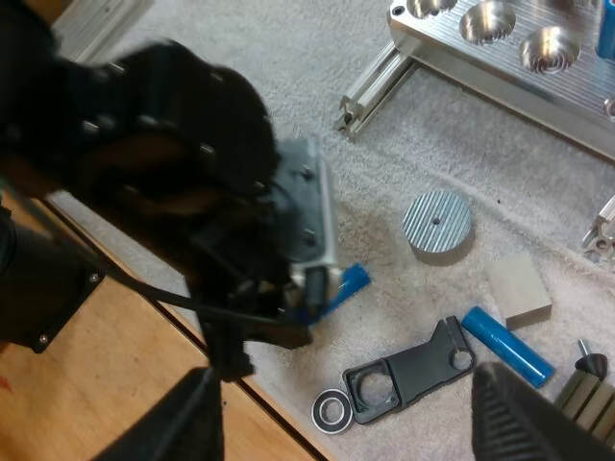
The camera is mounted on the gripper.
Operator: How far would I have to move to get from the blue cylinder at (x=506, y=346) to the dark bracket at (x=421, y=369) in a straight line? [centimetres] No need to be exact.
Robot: 6 centimeters
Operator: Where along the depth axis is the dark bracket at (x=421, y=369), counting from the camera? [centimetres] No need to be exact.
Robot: 40 centimeters
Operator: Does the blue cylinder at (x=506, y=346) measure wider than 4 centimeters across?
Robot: no
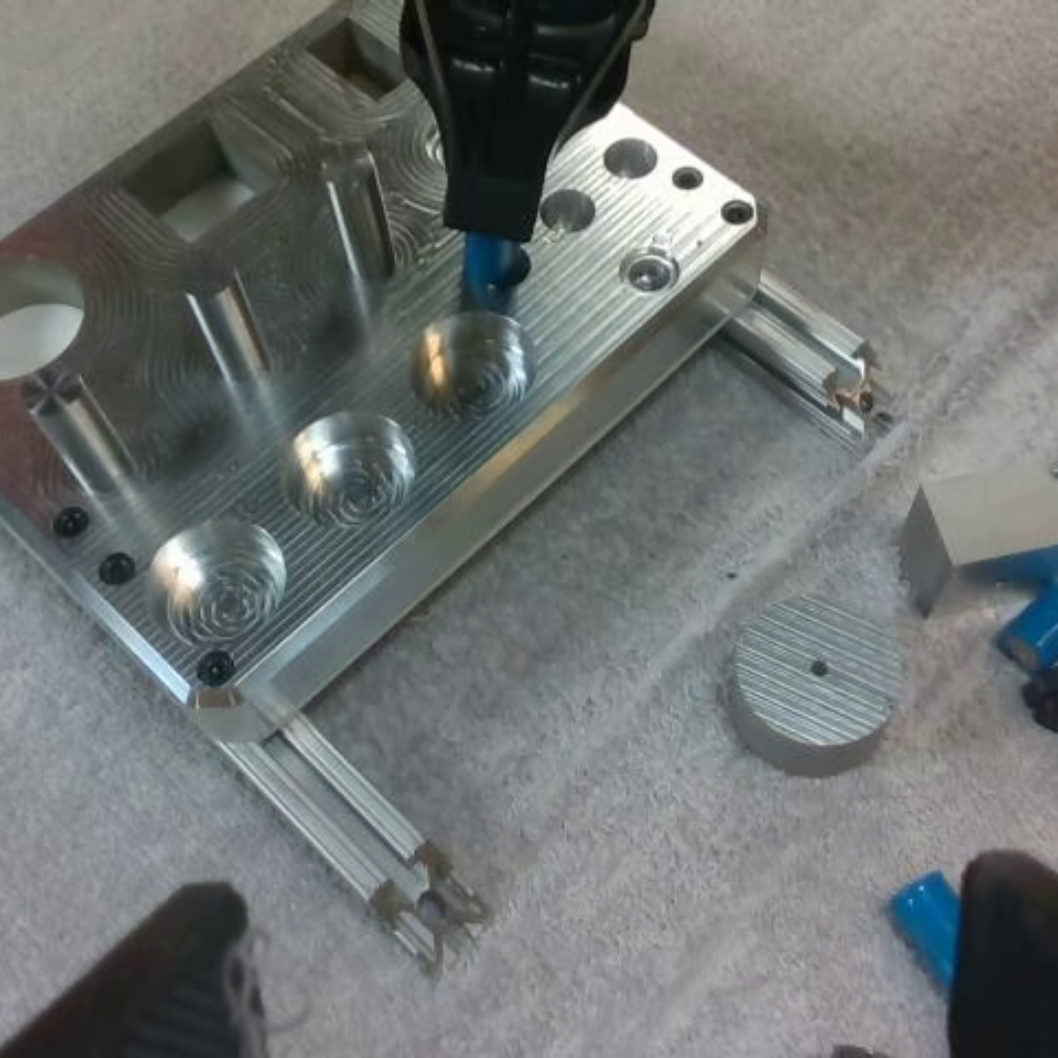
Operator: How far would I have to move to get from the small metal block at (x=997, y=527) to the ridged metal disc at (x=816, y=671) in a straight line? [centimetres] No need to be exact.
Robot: 7 centimeters
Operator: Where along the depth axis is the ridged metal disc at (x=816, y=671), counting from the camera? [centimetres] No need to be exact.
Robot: 40 centimeters
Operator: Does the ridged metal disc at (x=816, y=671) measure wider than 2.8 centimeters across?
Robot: yes
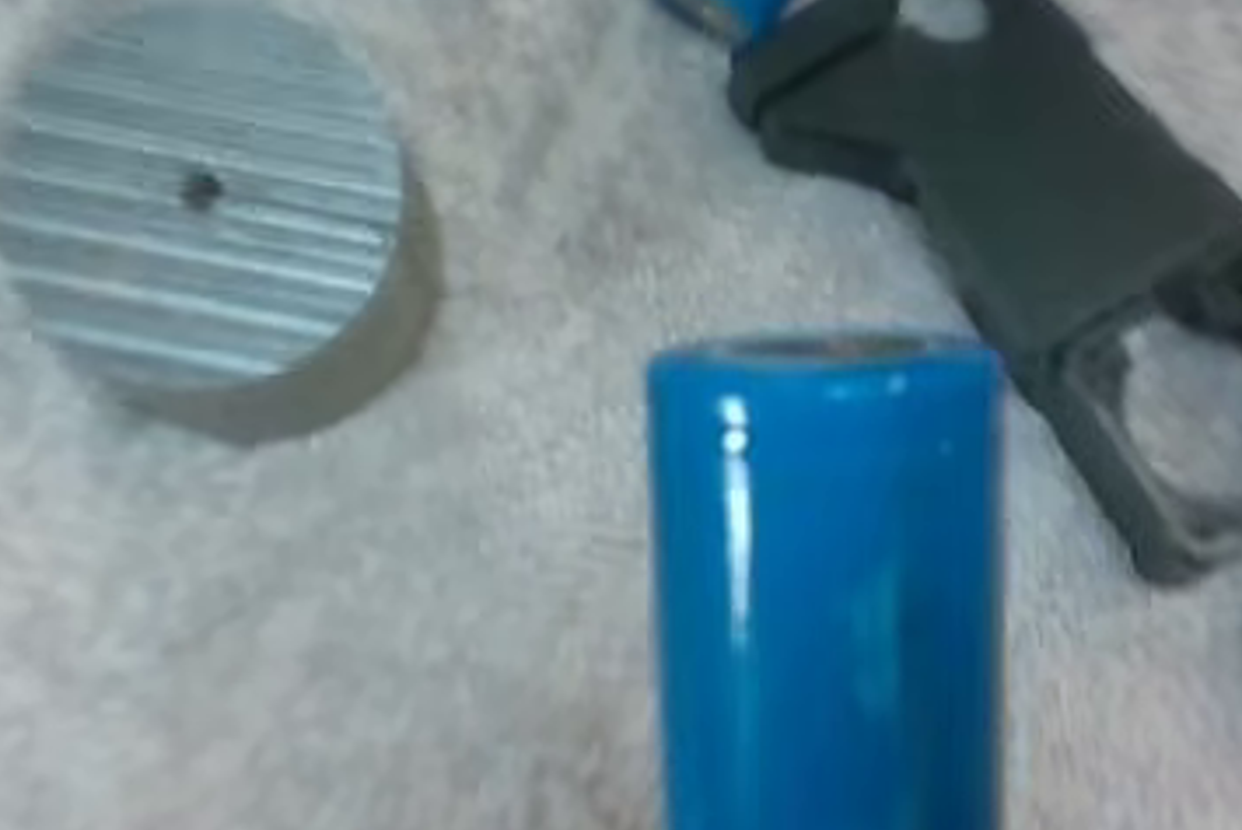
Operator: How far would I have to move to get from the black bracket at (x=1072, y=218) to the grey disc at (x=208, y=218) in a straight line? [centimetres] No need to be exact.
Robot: 11 centimeters
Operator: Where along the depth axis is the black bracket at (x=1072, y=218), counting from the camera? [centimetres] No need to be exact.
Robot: 27 centimeters
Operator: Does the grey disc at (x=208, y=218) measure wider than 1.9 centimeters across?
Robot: yes
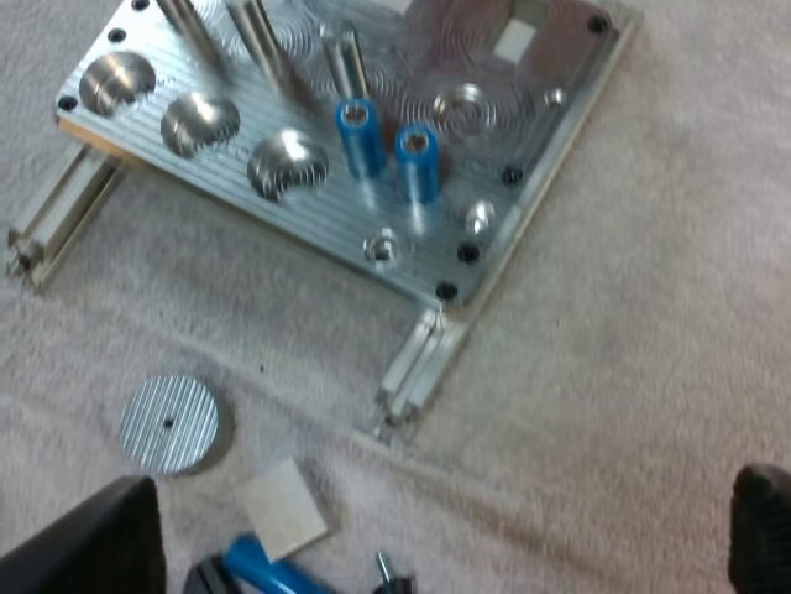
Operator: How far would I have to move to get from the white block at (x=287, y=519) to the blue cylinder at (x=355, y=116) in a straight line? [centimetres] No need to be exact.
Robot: 19 centimeters
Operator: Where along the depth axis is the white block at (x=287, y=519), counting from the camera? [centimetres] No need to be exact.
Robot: 35 centimeters
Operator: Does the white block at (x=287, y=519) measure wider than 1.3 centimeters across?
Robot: yes
